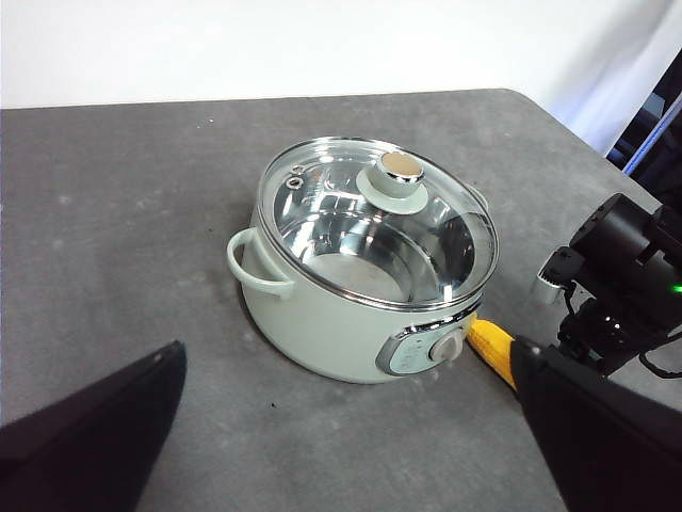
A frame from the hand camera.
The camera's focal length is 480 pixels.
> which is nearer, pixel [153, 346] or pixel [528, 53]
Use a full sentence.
Of pixel [153, 346] and pixel [528, 53], the camera is closer to pixel [153, 346].
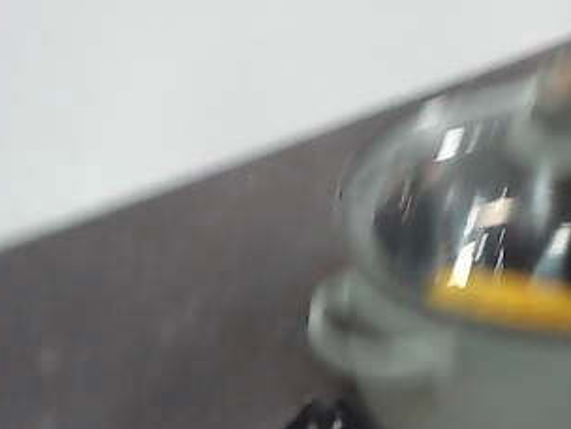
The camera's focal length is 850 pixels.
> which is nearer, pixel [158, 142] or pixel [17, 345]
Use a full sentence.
Of pixel [158, 142] and pixel [17, 345], the camera is closer to pixel [17, 345].
